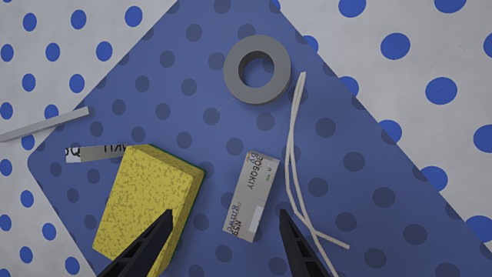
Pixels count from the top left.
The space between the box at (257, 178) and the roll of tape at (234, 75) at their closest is 4.3 cm.
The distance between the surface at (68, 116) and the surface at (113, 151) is 8.2 cm.
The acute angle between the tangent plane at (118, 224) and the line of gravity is 90°.
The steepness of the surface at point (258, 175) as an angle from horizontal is 0°.
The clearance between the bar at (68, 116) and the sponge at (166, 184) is 7.7 cm.
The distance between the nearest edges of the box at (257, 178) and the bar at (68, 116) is 18.5 cm.
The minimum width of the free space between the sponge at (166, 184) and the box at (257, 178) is 3.7 cm.
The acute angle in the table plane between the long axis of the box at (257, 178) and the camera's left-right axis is 72°.
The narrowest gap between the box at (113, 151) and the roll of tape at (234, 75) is 13.1 cm.
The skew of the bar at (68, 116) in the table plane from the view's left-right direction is 14°.
